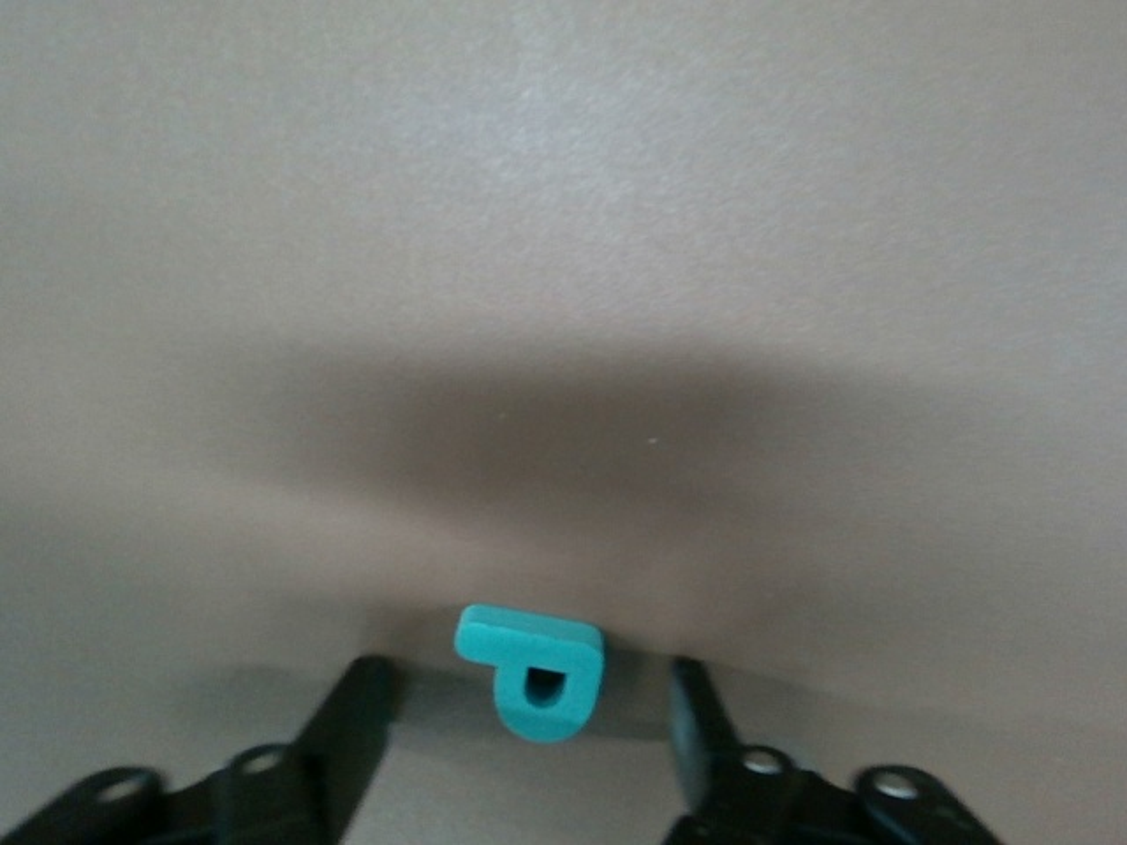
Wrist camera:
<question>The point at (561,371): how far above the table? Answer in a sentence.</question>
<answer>It's 0.000m up.</answer>
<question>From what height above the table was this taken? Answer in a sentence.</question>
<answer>The camera is at 0.133m.</answer>
